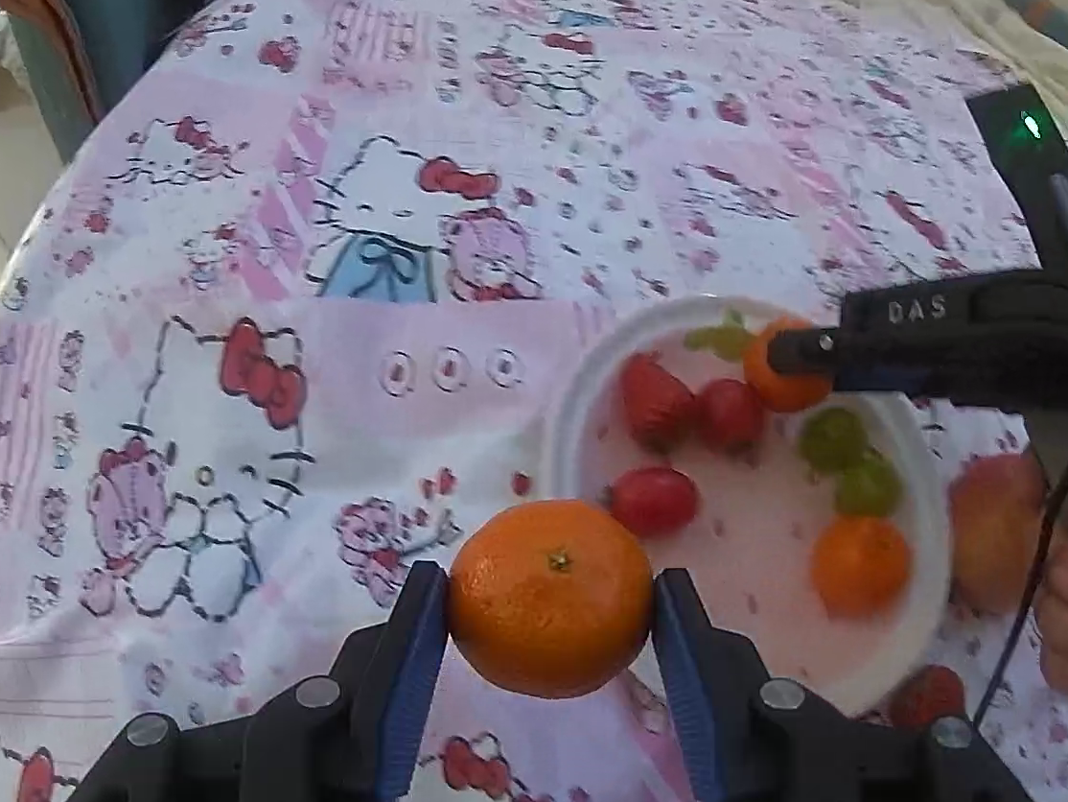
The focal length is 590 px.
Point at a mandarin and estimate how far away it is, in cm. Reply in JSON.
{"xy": [549, 596], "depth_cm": 10.3}
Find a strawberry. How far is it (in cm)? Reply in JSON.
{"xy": [928, 695], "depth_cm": 19.0}
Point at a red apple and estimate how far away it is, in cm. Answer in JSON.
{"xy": [995, 522], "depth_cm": 21.2}
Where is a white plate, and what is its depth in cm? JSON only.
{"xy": [573, 431], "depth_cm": 23.3}
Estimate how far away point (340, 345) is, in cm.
23.3
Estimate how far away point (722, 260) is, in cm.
29.8
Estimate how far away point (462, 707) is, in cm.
17.9
